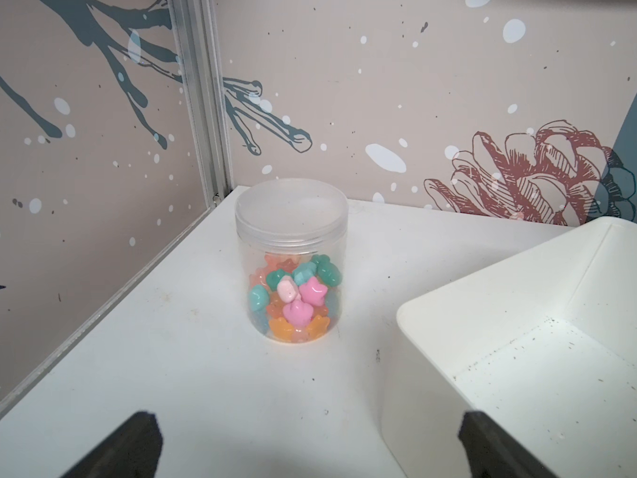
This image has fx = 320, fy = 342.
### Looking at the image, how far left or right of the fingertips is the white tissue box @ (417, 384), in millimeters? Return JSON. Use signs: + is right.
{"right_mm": 50}

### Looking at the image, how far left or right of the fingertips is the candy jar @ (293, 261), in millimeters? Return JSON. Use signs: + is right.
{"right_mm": -12}

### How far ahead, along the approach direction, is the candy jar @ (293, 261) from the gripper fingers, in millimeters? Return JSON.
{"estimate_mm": 128}

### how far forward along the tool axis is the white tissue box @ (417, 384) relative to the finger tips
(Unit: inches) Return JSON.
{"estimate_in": 1.7}

